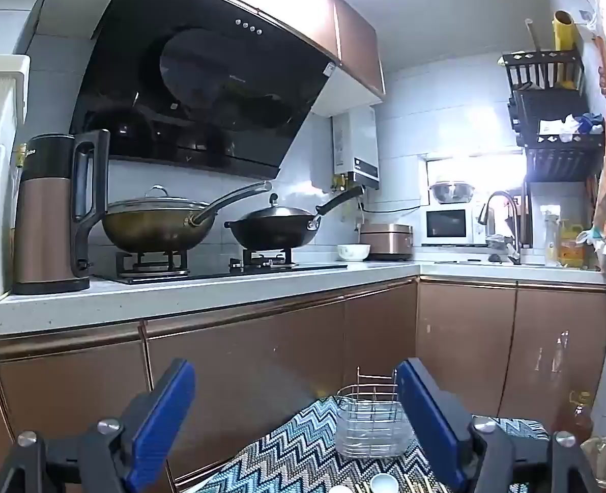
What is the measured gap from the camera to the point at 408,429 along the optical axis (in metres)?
0.496

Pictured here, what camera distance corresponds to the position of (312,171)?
1.695 m

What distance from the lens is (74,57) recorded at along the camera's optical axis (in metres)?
0.691

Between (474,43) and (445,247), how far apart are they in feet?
4.546

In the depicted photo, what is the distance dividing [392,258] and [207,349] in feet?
4.639

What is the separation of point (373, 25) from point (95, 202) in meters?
1.821

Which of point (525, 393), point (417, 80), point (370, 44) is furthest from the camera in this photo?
point (417, 80)

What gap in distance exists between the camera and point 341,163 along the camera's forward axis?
69.62 inches

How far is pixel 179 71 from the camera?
725 millimetres

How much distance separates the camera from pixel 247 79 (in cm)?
91.4

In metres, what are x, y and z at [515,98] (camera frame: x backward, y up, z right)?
(-1.089, 0.718, 0.983)

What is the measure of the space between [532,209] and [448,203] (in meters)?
0.539

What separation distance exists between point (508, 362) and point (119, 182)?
1636mm

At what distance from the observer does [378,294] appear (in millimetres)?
1023

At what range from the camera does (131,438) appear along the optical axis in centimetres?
7.0

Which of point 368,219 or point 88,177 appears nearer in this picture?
point 88,177

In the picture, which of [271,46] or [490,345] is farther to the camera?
[490,345]

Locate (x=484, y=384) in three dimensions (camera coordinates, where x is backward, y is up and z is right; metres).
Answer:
(-1.089, -0.575, 0.796)

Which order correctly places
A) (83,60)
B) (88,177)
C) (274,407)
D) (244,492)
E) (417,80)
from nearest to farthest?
1. (244,492)
2. (88,177)
3. (274,407)
4. (83,60)
5. (417,80)

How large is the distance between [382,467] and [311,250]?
1249mm

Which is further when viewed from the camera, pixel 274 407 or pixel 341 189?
pixel 341 189

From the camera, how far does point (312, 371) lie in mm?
748

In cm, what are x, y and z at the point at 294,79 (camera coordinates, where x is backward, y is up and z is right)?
(-107.0, 63.8, -3.0)
